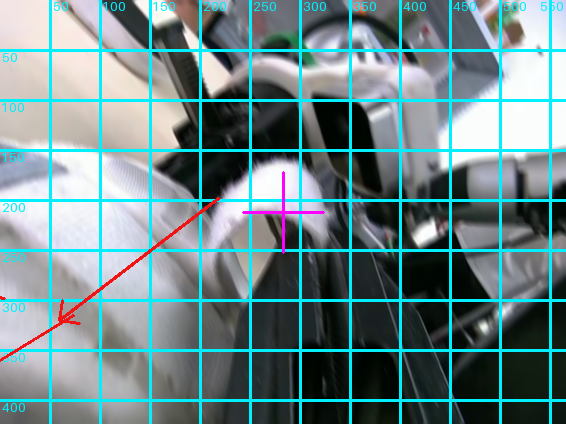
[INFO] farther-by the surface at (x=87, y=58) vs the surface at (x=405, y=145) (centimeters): 14.3
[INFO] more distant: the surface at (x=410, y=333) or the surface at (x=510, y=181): surface at (x=510, y=181)
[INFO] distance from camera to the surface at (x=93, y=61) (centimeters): 27.4
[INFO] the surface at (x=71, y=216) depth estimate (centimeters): 6.6
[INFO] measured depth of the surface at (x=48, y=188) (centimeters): 6.6
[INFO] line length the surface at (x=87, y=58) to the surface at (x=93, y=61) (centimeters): 0.6
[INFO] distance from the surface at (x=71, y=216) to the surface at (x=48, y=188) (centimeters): 0.7
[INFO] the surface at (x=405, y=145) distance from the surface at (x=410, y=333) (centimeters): 8.2
